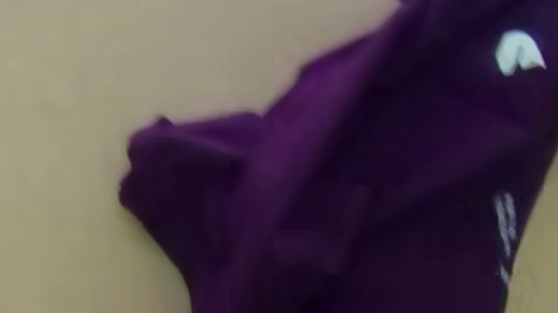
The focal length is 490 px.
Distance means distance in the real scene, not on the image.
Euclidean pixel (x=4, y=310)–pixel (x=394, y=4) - 0.46 meters
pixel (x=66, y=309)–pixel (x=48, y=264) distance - 0.03 meters
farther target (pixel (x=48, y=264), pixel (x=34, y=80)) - pixel (x=34, y=80)
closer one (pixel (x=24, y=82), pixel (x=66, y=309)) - pixel (x=66, y=309)
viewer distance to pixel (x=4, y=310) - 0.26 meters
